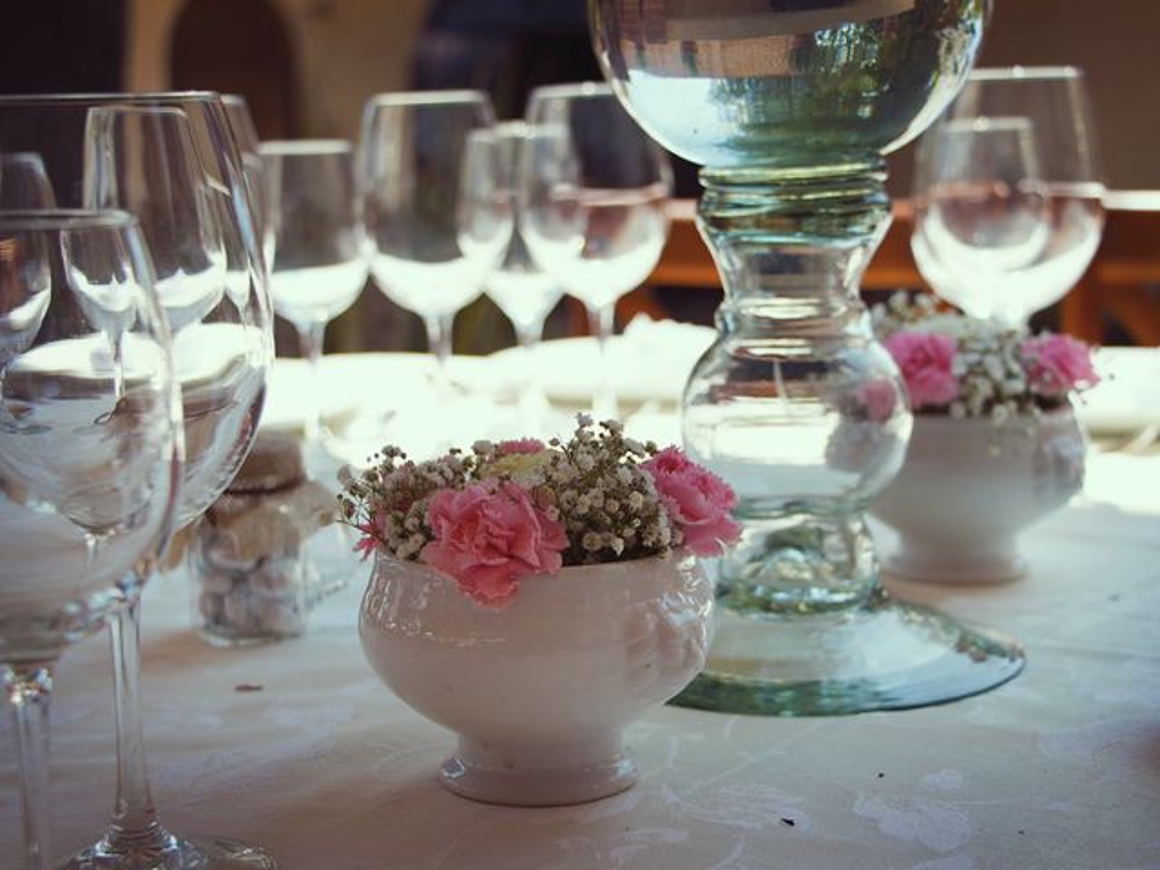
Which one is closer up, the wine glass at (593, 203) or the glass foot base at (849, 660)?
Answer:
glass foot base
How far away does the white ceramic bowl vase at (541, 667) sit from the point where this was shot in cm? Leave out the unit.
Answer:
100.5
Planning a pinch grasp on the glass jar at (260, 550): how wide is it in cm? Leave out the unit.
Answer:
5.3
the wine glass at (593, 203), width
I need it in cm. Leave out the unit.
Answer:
7.9
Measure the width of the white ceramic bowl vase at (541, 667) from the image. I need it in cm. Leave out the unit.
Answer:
10.8
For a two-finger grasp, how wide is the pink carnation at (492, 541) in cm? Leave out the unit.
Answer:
4.3
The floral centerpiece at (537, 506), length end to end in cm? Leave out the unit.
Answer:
13.2
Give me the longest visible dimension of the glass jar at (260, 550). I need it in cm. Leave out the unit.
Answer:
8.8
